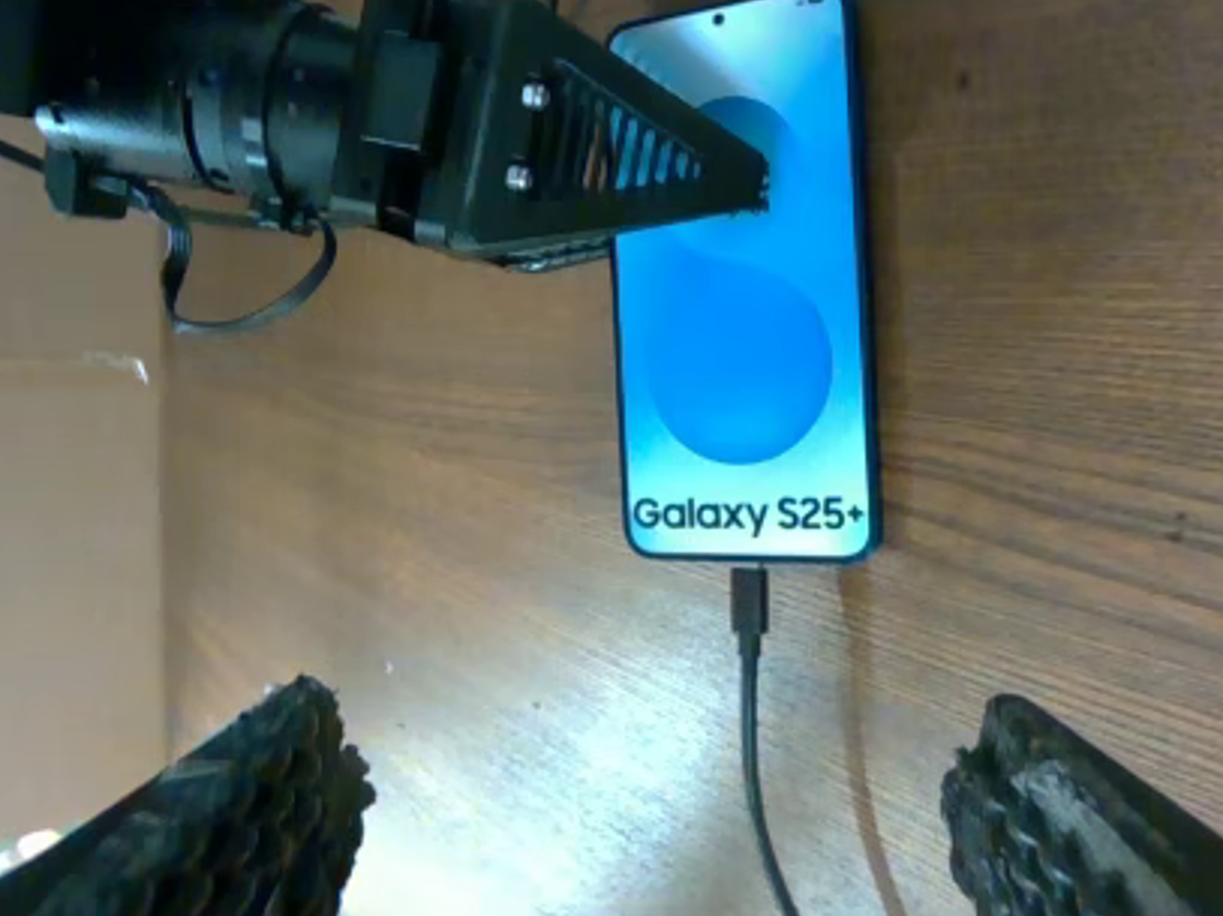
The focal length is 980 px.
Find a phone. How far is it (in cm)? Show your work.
Location: (743, 316)
Endpoints: (727, 5), (753, 557)
Apparent size = √((753 − 727)² + (557 − 5)²) = 553 px
True size ≈ 15.9 cm
Distance = focal length × true size ÷ apparent size = 980 × 15.9 ÷ 553 = 28.2 cm
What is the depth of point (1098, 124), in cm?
21.9
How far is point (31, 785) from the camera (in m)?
0.821
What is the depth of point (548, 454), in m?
0.391
